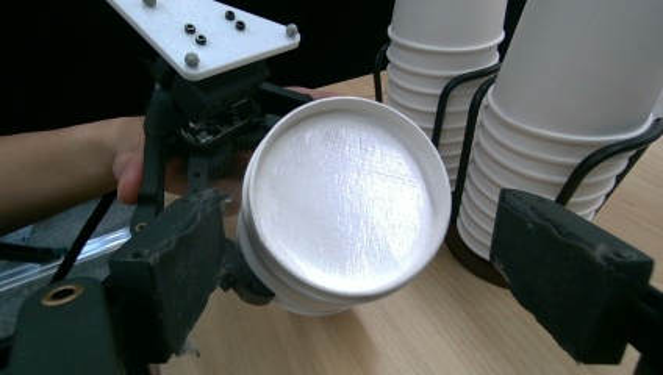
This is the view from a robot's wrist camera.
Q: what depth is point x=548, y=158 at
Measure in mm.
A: Approx. 189 millimetres.
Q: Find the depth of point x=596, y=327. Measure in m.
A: Approx. 0.066 metres.
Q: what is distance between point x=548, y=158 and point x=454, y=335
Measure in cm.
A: Approx. 12.8 centimetres.
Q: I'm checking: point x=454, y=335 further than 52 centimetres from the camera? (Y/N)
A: N.
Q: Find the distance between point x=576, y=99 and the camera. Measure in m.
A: Approx. 0.169 metres.
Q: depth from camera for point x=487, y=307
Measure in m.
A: Approx. 0.242 metres.
